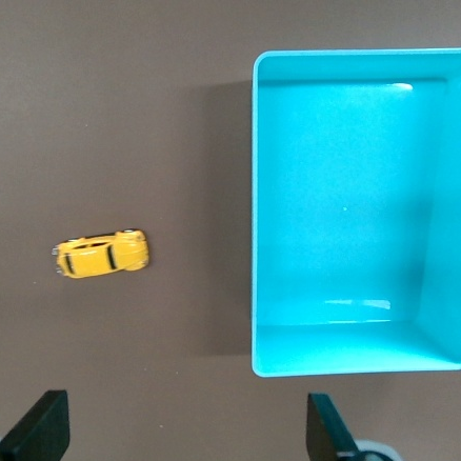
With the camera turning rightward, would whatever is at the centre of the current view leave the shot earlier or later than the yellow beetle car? later
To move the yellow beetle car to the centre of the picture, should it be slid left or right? right
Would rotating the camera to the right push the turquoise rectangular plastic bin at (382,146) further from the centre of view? no
